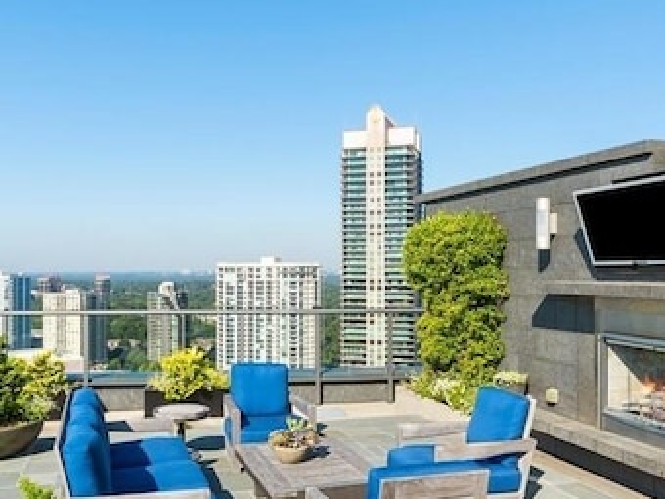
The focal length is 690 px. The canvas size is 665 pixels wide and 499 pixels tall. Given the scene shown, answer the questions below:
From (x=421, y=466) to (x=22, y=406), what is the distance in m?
4.93

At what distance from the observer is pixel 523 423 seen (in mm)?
5202

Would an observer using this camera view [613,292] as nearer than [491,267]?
Yes

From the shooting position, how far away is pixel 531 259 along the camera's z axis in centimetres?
761

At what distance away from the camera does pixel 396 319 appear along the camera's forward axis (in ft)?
32.8

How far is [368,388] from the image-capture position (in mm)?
9786

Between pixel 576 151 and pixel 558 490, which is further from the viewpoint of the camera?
pixel 576 151

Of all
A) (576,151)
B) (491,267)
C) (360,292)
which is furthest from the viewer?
(360,292)

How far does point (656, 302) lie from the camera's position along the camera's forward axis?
5.64m

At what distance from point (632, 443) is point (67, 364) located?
6738 millimetres

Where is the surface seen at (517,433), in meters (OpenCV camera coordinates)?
(1.41, 1.41, 5.19)

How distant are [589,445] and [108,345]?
20.2 feet

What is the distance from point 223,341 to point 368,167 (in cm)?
835

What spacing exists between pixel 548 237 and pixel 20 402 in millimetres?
5635

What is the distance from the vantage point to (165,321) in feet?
30.0

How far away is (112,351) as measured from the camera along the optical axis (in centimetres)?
924

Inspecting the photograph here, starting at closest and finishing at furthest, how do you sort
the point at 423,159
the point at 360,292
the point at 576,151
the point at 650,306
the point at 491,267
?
the point at 650,306, the point at 576,151, the point at 491,267, the point at 360,292, the point at 423,159

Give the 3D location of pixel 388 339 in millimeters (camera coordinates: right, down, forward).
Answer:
(812, 1312, 9953)

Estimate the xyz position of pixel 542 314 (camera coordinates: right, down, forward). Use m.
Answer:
(2.26, 0.70, 7.36)

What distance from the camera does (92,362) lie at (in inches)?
358

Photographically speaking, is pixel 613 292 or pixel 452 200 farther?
pixel 452 200

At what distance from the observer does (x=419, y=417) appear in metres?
8.76

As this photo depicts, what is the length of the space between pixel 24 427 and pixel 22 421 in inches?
4.6
